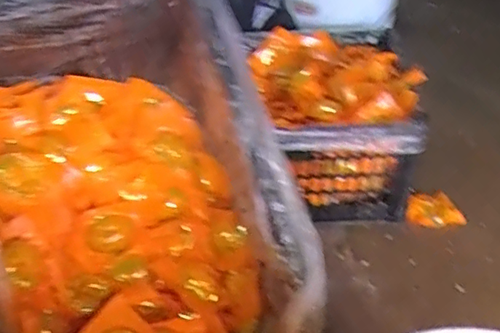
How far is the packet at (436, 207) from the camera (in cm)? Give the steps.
Edges: (405, 220), (463, 214)
True span ~ 11.2 cm
Span in the image = sqrt((463 - 405)**2 + (220 - 214)**2) = 58 px
Focal length ~ 530 px
Distance from the camera = focal length * true span / span in the image = 530 * 11.2 / 58 = 102.3 cm
